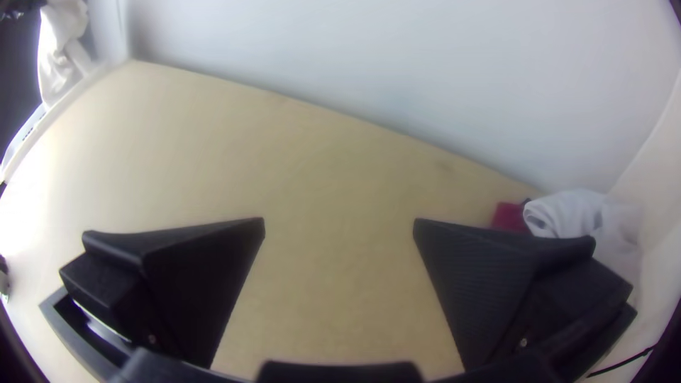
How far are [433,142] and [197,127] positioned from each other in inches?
18.36

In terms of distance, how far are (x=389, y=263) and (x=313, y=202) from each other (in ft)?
0.37

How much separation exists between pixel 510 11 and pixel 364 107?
0.36m

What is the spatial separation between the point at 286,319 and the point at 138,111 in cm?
44.7

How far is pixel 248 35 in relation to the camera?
479 millimetres

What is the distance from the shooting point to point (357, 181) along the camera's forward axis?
12.53 inches

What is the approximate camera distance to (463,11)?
12.33 inches

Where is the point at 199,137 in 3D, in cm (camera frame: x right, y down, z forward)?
(-21.5, -3.8, 32.5)

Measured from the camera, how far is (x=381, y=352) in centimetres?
17.9

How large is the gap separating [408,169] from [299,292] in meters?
0.23

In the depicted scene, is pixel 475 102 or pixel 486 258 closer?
pixel 486 258

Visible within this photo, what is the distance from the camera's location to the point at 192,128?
33.6 centimetres

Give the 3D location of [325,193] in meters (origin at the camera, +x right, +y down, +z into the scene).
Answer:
(-0.019, 0.038, 0.297)

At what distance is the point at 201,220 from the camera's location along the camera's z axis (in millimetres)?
242

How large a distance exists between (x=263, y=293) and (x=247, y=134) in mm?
230

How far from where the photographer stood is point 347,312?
0.20m

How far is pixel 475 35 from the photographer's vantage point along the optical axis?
1.089ft

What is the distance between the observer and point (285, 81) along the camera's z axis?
0.54 meters

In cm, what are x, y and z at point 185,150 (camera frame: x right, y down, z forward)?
(-22.7, -1.8, 30.4)

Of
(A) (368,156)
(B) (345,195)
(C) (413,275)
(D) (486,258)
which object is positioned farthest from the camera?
(A) (368,156)

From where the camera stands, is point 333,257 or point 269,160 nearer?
point 333,257

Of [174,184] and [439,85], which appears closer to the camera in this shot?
[174,184]

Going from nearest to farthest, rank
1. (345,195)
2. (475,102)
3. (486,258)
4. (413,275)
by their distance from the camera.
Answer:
(486,258)
(413,275)
(345,195)
(475,102)
